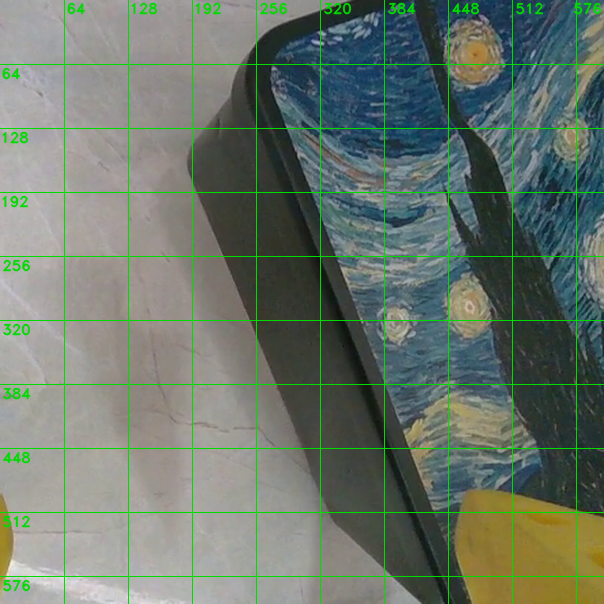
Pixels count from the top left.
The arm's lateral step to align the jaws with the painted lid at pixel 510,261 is seven centimetres right.
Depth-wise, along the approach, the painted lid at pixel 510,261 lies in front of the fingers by six centimetres.
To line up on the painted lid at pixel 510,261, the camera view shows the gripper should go up.
